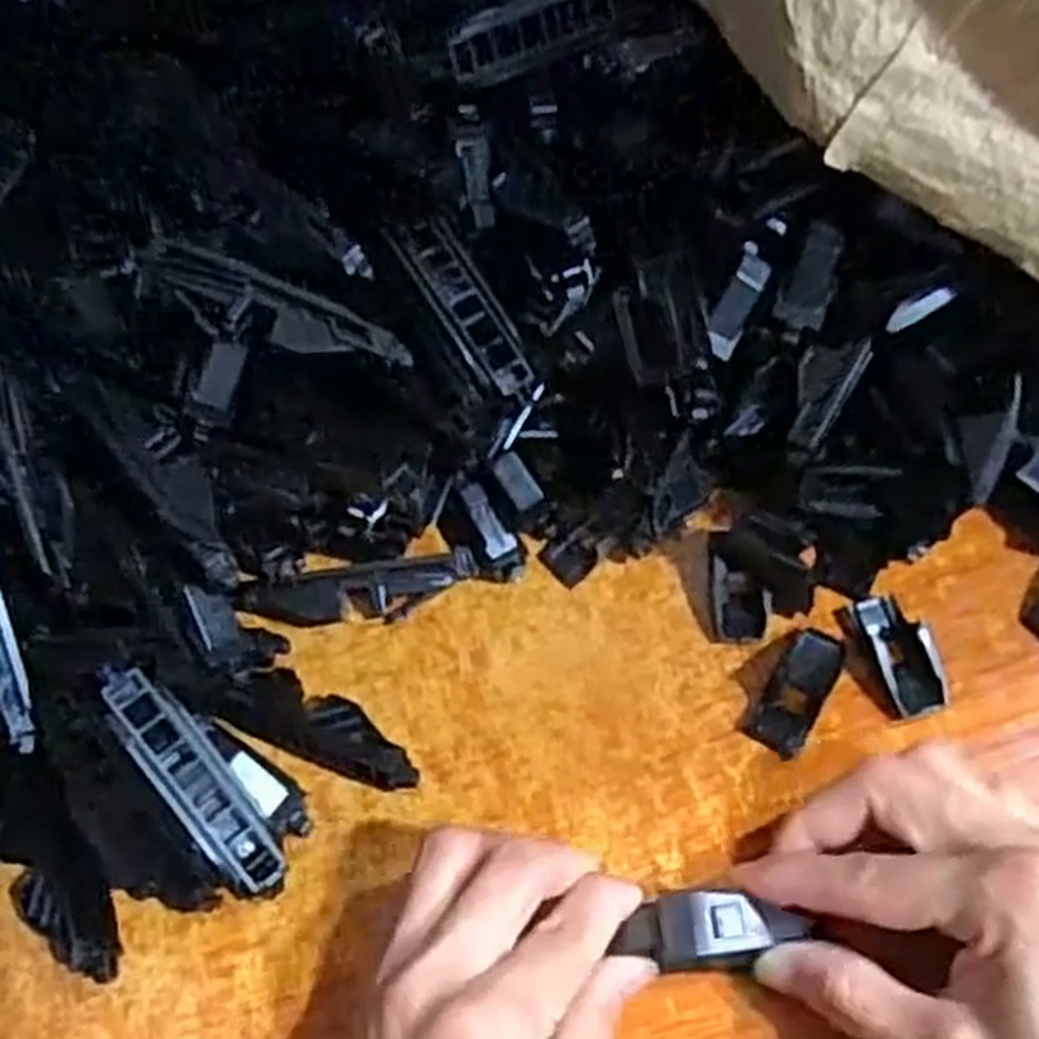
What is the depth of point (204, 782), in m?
0.314
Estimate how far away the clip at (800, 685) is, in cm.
34.7
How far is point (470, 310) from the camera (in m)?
0.332
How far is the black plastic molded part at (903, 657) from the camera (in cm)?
34.5
